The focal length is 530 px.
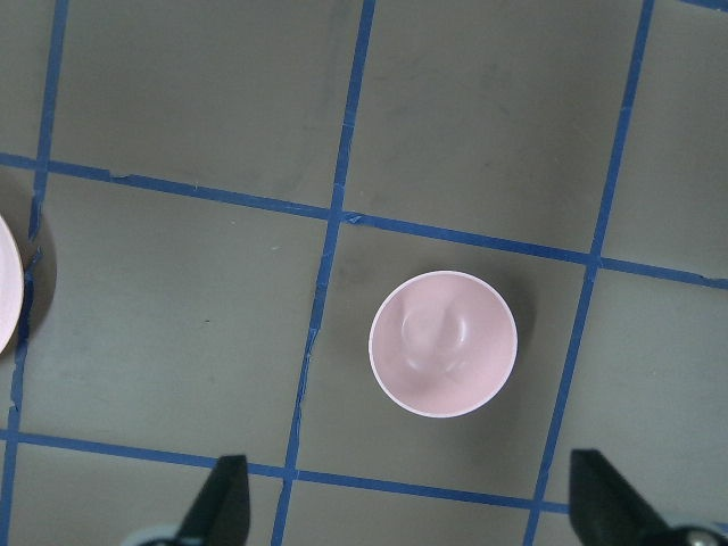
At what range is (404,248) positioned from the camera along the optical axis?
462mm

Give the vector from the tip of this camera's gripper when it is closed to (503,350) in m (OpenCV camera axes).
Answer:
(0.101, 0.005, 0.272)

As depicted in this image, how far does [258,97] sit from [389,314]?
0.21m

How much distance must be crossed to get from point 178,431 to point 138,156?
0.788 feet

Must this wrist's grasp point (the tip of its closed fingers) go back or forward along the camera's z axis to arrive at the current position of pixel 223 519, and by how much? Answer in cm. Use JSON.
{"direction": "back", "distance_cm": 4.0}

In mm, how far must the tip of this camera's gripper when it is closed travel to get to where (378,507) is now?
366

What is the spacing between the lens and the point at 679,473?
507mm

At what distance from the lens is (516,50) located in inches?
17.58

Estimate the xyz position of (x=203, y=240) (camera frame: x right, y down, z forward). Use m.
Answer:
(-0.138, -0.029, 0.448)

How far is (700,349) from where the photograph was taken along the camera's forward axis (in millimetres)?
492

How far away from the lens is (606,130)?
46.0 centimetres

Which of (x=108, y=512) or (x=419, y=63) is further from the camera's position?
(x=108, y=512)

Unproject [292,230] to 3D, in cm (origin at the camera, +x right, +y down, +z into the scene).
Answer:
(-6.2, -3.8, 45.3)

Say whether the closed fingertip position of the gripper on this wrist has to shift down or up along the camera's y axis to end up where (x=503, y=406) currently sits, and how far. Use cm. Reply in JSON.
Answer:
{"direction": "down", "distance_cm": 6.4}

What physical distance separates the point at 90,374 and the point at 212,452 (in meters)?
0.12

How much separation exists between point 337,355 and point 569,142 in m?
0.28

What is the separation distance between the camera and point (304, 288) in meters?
0.46

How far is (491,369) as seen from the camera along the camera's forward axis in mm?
439

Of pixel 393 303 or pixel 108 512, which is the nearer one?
pixel 393 303

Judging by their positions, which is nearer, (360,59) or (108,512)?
(360,59)

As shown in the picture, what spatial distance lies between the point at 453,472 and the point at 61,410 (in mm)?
354

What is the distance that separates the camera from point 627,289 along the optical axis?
0.48 meters

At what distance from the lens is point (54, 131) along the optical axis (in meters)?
0.43

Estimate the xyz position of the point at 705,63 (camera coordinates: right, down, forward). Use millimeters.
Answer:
(297, -185, 458)

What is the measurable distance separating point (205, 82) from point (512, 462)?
0.43m
